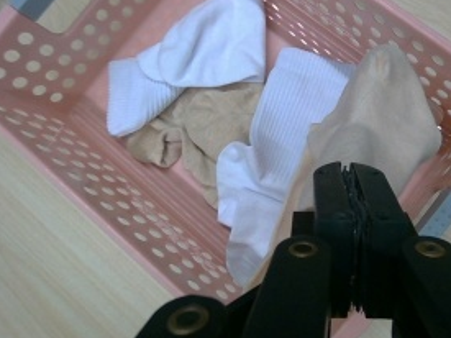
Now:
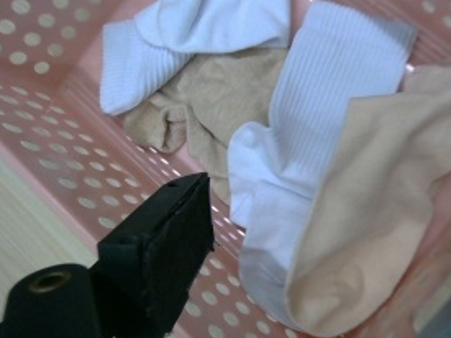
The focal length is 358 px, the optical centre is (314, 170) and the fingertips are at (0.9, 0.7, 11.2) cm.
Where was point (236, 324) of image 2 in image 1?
[227, 299]
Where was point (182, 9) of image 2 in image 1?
[179, 52]
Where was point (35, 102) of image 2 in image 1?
[53, 126]
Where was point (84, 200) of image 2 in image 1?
[104, 204]
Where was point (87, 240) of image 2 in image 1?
[111, 234]
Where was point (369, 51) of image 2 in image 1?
[328, 86]
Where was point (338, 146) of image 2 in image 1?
[303, 160]
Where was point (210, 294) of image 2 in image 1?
[205, 276]
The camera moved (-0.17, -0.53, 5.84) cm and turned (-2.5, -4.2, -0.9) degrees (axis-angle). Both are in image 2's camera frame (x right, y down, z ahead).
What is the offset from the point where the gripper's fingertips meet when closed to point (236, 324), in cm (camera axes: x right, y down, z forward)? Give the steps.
Same point in image 1: (227, 299)
Lens distortion: small
Corrected for the turn = (227, 299) rotated by (2.5, 4.2, 0.9) degrees = (254, 279)
Shift in y = 279 - 324 = -45 px
Pixels from centre = 279 - 170 = 109 px
Depth = (focal length · move down - pixels from centre · move ahead) / shift = (358 · (-0.53) - 109 · 5.84) / (-45) = (-189.74 - 636.56) / (-45) = -826.3 / (-45) = 18.4 cm
Right of the camera = (x - centre x) · depth / focal length = (236 - 314) · 18.4 / 358 = -4.0 cm
Down from the camera = (y - centre y) · depth / focal length = (324 - 170) · 18.4 / 358 = 7.9 cm
From the fingertips = (right, down, depth) - fingertips = (-4.0, 7.9, 18.4) - (0.9, 0.7, 11.2) = (-4.9, 7.2, 7.2) cm
Between the fingers? no
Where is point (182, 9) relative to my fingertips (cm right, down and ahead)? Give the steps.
Same point in image 1: (179, 52)
Lens distortion: small
Corrected for the turn = (179, 52) rotated by (2.5, 4.2, 0.9) degrees = (208, 36)
Shift in y = 36 - 9 = 27 px
Pixels from centre = 36 - 170 = -134 px
Depth = (focal length · move down - pixels from centre · move ahead) / shift = (358 · (-0.53) - (-134) · 5.84) / 27 = (-189.74 - (-782.56)) / 27 = 592.82 / 27 = 22.0 cm
Right of the camera = (x - centre x) · depth / focal length = (182 - 314) · 22.0 / 358 = -8.1 cm
Down from the camera = (y - centre y) · depth / focal length = (9 - 170) · 22.0 / 358 = -9.9 cm
From the fingertips = (right, down, depth) - fingertips = (-8.1, -9.9, 22.0) - (0.9, 0.7, 11.2) = (-9.0, -10.6, 10.8) cm
Between the fingers? no
